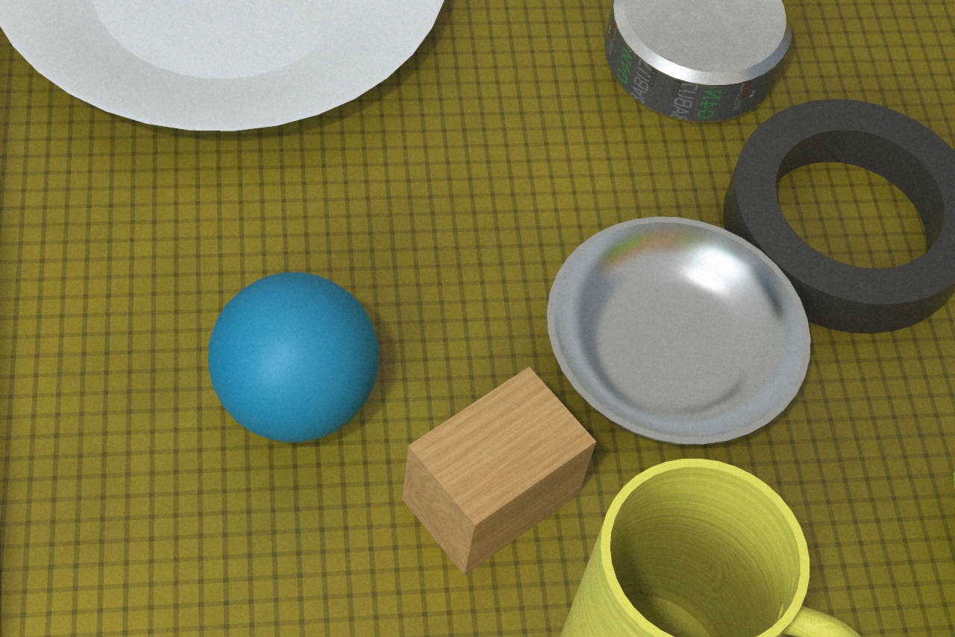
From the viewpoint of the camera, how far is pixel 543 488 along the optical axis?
59.4 cm

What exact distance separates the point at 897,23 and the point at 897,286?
0.589 feet

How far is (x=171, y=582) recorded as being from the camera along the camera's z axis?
23.58 inches

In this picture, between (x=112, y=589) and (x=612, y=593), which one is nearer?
(x=612, y=593)

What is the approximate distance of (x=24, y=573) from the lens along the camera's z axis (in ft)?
1.954

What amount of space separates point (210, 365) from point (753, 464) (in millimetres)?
225

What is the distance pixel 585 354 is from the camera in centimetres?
66.1

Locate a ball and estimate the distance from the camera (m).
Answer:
(293,357), 0.584 m

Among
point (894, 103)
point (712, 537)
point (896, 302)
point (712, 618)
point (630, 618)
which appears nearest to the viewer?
point (630, 618)

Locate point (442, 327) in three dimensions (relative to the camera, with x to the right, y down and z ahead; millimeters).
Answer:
(-15, 4, 670)

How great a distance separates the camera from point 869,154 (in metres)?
0.729

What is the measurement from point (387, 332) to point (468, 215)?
72 millimetres

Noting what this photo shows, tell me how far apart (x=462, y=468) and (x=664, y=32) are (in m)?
0.251

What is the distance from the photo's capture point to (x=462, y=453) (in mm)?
587

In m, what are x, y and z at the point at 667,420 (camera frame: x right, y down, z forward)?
(0.078, 0.042, 0.649)

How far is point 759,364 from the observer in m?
0.666

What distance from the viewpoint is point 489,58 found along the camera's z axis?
752 mm

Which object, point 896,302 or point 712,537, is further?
point 896,302

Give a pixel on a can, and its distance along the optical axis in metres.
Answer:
(697, 54), 0.718 metres
